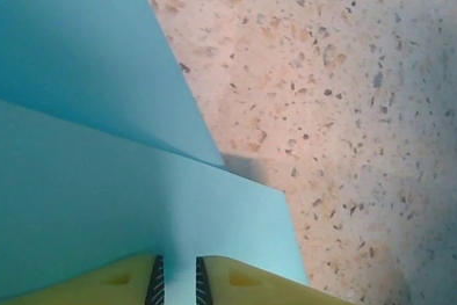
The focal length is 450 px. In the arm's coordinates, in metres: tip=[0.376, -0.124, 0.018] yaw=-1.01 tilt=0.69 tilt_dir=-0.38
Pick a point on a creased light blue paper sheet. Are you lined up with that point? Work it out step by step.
Creased light blue paper sheet: at (7, 198)
Spot straight below the gripper: (172, 271)
Gap right in the picture: about -0.034 m
Gap up in the picture: about 0.021 m
Picture right, in the arm's axes = (cos(yaw), sin(yaw)) = (cos(-1.01), sin(-1.01)) = (0.532, -0.847)
Picture up, in the arm's axes = (-sin(yaw), cos(yaw)) = (0.847, 0.532)
Move = gap right * picture right + gap up * picture up = -0.034 * (0.532, -0.847) + 0.021 * (0.847, 0.532) = (0.000, 0.040) m
Target = tip + move = (0.376, -0.124) + (0.000, 0.040) = (0.376, -0.084) m
Distance to move = sqrt(0.000^2 + 0.040^2) = 0.040 m
Lined up (within 0.02 m)? 0.040 >= 0.02, so no
